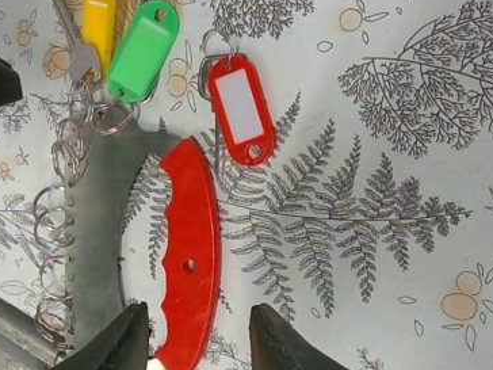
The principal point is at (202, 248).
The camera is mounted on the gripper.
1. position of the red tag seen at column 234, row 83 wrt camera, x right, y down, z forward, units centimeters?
1.4, -7.2, 23.2
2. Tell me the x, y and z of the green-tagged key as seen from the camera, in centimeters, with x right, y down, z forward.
-2.4, -9.8, 24.3
